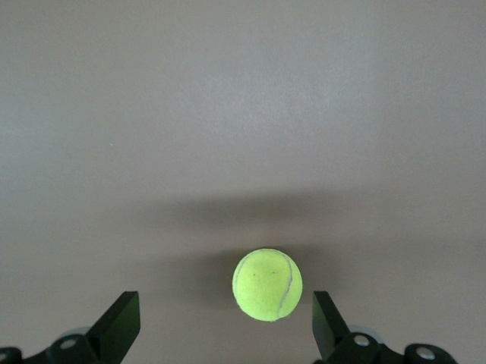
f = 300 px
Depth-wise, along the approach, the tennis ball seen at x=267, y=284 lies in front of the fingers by 9 centimeters.
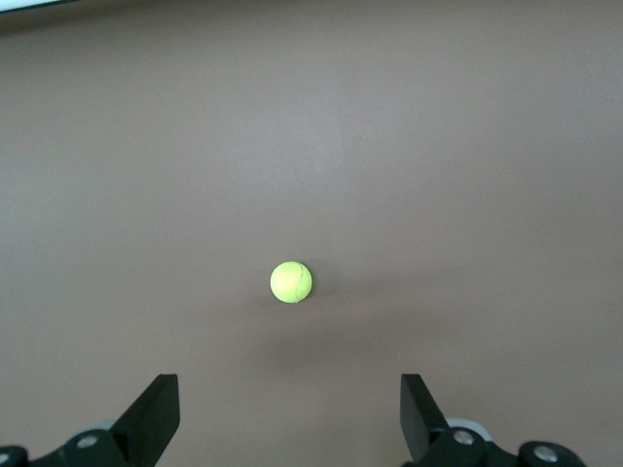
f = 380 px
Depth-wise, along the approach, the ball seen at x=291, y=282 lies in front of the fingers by 41 centimeters.
